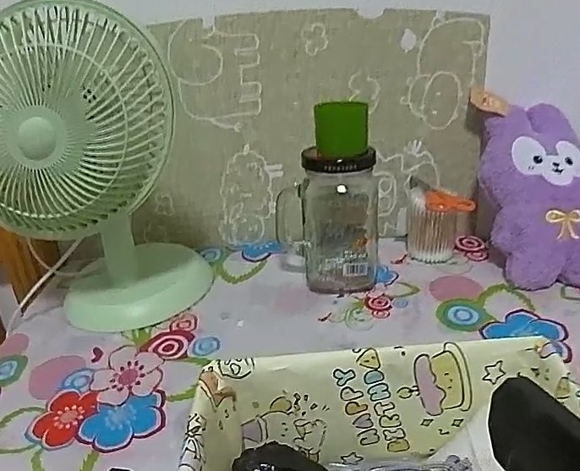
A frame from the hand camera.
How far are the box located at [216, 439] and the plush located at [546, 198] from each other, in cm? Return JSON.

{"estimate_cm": 42.0}

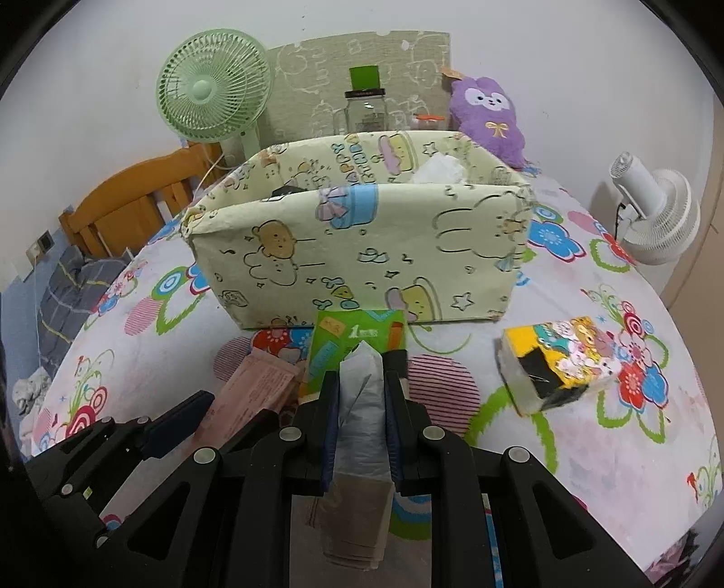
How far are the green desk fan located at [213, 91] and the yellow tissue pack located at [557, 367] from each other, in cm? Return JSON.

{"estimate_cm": 52.2}

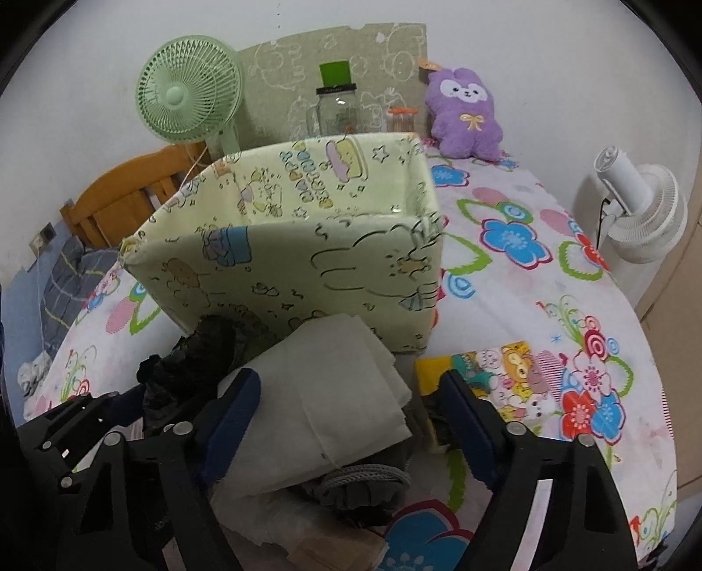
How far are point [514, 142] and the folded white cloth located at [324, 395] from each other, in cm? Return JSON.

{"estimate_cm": 67.5}

